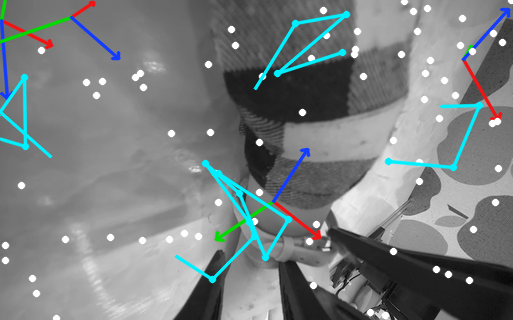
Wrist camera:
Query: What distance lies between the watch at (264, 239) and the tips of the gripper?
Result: It measures 1.8 centimetres.
